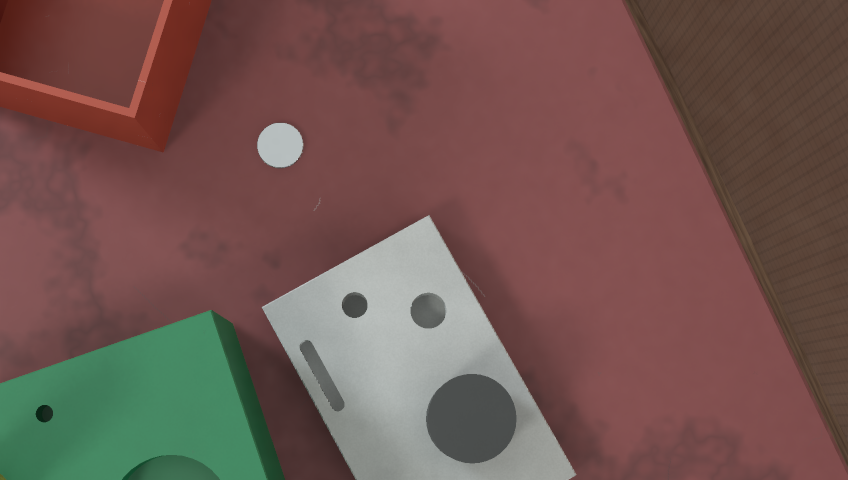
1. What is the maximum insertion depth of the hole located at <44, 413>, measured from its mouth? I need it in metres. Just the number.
0.009
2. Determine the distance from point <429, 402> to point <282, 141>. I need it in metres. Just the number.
0.128
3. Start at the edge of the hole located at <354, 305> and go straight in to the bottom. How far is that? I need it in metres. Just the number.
0.013
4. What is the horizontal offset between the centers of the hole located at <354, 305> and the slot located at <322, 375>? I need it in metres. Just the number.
0.032
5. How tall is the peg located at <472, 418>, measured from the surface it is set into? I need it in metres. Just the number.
0.029
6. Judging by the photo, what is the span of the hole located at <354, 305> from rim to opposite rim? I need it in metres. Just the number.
0.011
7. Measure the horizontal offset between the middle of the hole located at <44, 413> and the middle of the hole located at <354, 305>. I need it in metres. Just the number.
0.120
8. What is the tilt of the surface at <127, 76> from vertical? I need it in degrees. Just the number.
90
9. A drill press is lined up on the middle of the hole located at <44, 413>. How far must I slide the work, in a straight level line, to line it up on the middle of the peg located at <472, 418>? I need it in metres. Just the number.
0.158
